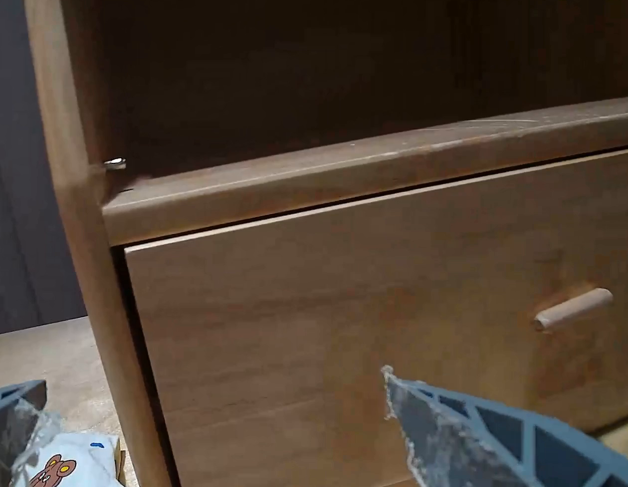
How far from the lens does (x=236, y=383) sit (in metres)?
0.195

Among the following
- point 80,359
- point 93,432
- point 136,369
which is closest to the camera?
point 136,369

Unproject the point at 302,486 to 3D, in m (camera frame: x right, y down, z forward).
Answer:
(-0.003, 0.112, 0.217)

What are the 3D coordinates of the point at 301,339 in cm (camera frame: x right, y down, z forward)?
(-0.4, 3.9, 19.8)

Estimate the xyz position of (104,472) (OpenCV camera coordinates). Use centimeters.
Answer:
(-10.1, 11.4, 21.9)

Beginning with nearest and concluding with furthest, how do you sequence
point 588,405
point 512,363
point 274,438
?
point 274,438 → point 512,363 → point 588,405

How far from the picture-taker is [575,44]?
39.8 cm

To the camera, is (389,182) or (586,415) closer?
(389,182)

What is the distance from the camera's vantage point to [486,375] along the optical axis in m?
0.231

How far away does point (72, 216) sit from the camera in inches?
6.42

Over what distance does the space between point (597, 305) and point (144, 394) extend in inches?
8.32

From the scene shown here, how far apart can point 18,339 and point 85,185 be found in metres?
0.404

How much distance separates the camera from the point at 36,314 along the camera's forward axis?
99.3cm

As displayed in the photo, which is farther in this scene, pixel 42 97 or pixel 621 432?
pixel 621 432

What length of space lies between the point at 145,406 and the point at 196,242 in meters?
0.075

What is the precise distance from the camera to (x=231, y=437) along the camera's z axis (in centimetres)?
20.1

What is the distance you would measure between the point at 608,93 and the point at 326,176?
30.8cm

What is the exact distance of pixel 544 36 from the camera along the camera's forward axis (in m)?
0.424

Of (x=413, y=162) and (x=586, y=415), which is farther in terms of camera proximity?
(x=586, y=415)

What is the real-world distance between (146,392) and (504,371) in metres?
0.165

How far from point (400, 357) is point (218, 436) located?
86 mm

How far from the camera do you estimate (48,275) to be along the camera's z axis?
98.2 cm

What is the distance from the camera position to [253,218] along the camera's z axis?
0.183 metres
